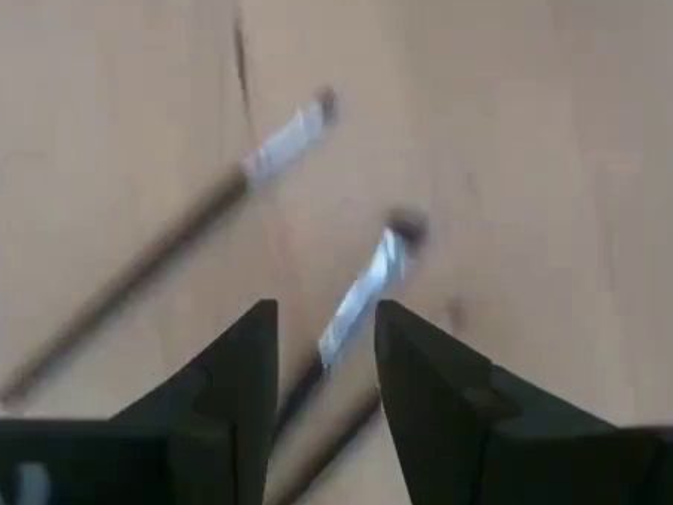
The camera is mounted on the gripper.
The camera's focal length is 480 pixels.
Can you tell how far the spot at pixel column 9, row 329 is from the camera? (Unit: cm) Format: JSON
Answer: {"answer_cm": 14.1}
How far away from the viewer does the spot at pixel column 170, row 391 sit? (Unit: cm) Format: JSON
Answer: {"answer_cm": 6.3}
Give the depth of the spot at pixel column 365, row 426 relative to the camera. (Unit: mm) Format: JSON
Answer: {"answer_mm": 148}
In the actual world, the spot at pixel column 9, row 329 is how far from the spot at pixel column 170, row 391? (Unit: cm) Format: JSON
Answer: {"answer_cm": 11.2}
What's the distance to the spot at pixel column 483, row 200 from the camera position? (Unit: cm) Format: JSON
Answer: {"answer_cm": 15.3}
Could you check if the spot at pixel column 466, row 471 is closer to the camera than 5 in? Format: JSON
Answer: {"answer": true}
